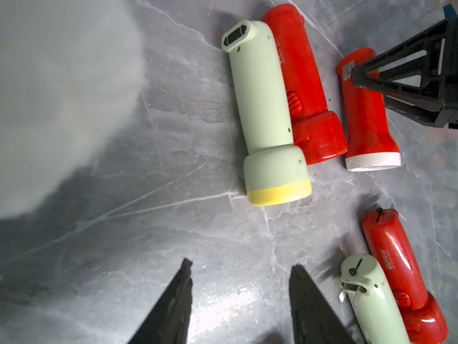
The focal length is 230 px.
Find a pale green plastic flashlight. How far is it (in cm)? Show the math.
Pixel: (278, 183)
Edges: (248, 20), (281, 203)
Span in the image = √((281 − 248)² + (203 − 20)²) = 186 px
Real span ≈ 11.4 cm
Depth = focal length × real span / span in the image = 230 × 11.4 / 186 = 14.1 cm
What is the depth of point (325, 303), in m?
0.07
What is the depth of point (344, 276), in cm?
20.4
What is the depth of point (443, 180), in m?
0.38
